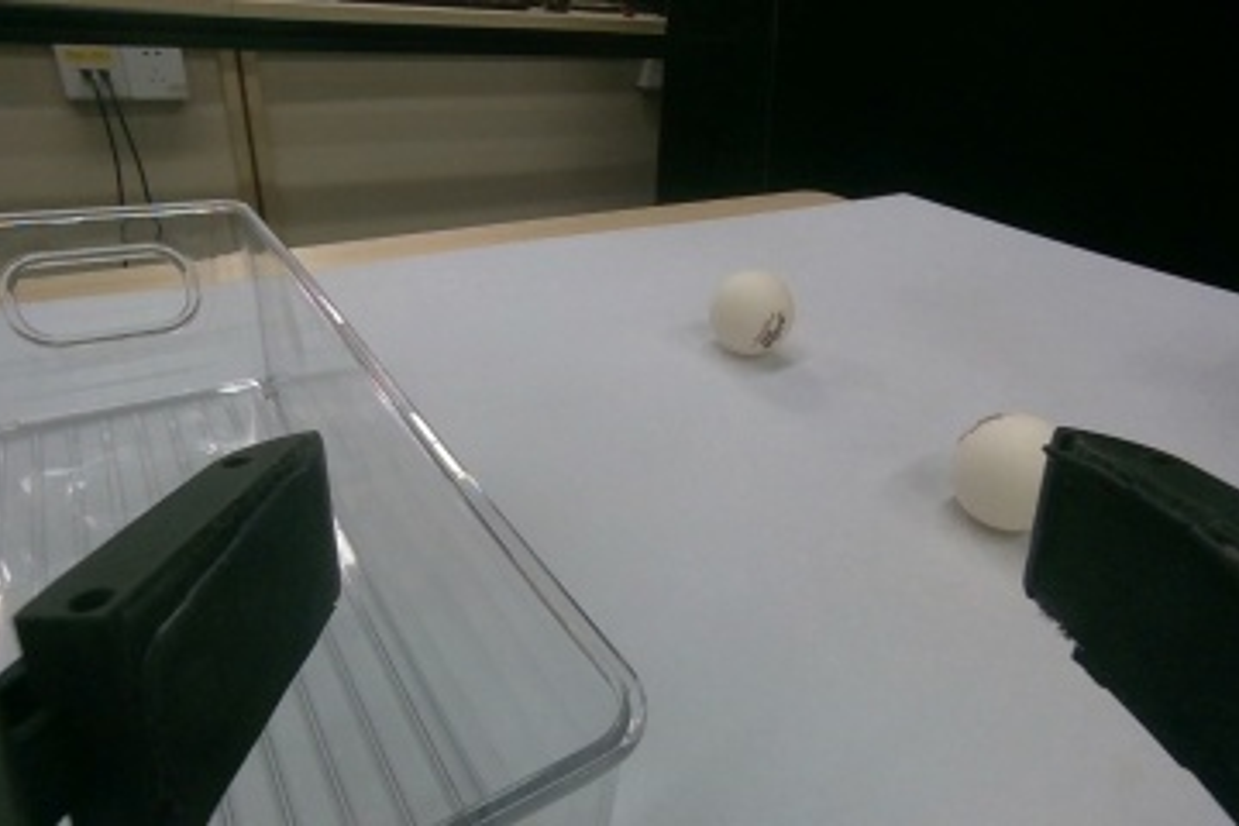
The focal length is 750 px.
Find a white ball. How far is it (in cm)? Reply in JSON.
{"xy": [755, 297], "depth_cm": 34.2}
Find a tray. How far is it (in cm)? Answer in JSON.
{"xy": [111, 342], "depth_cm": 26.9}
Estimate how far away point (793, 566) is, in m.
0.234
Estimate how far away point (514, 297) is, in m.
0.402
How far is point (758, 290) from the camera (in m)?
0.343
